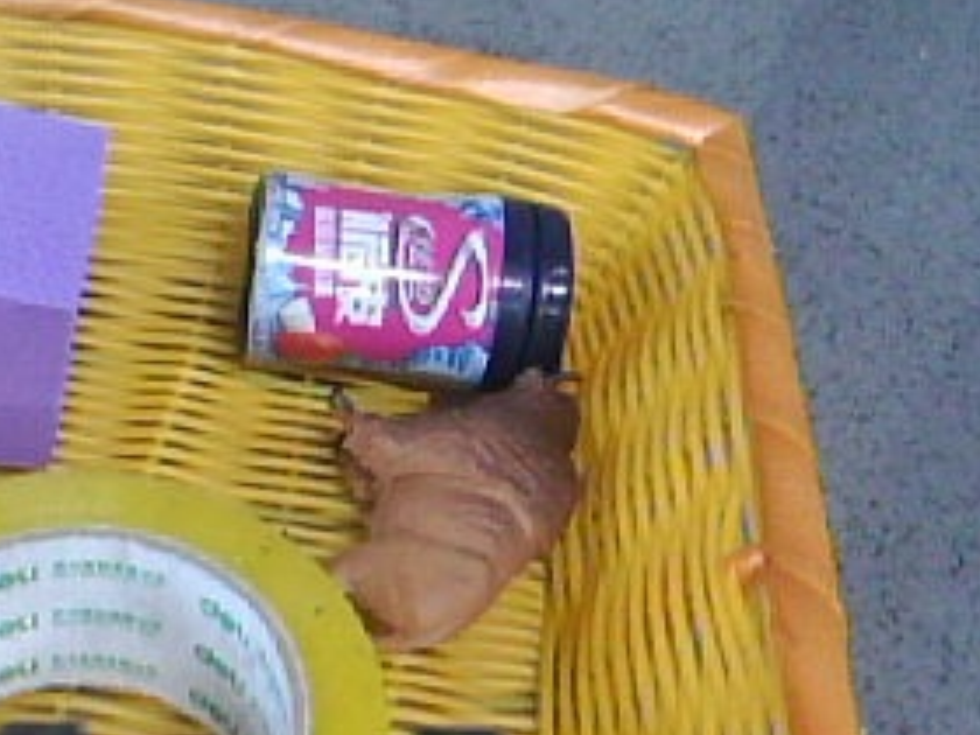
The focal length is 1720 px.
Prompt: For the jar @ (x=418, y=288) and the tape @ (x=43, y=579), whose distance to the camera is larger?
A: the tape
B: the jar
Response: B

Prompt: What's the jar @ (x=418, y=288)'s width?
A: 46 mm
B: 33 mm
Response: A

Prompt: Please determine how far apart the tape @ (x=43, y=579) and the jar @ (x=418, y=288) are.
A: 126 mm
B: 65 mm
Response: A

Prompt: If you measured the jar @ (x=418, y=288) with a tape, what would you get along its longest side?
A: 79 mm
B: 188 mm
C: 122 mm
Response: A

